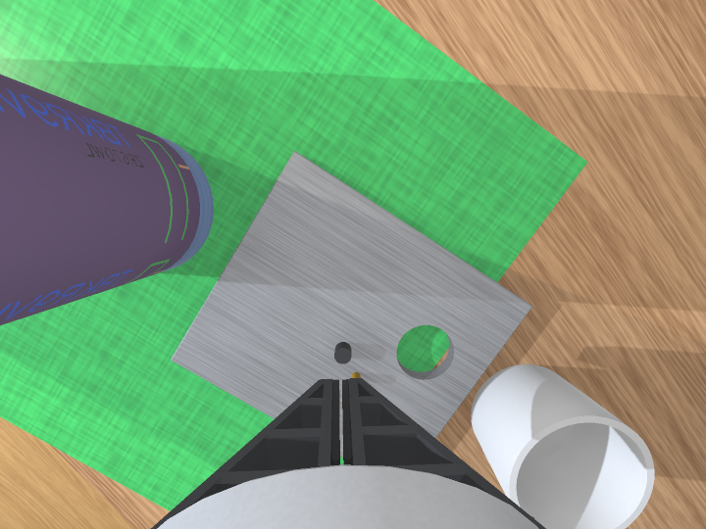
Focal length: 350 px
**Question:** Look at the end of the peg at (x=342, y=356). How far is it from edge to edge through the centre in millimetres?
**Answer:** 8

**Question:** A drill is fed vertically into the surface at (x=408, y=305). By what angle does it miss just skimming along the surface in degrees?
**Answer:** 90

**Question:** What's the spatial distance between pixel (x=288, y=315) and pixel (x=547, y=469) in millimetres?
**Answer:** 144

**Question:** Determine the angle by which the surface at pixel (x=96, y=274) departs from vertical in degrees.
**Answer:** 0

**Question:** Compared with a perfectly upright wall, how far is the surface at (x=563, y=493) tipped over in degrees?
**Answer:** 1

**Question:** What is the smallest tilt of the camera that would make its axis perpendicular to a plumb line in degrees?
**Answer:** 81

